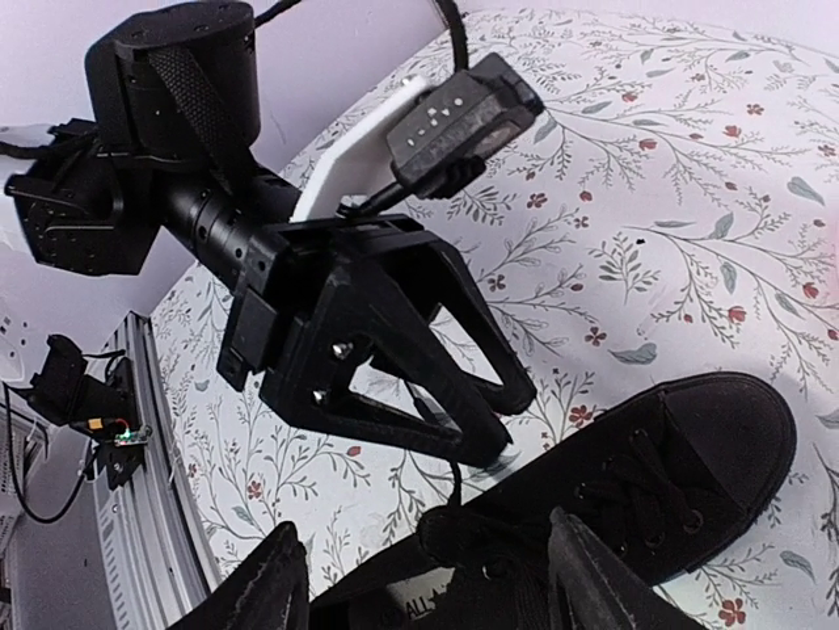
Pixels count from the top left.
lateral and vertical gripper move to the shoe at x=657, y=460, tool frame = 9.6 centimeters to the right; 3.6 centimeters down.
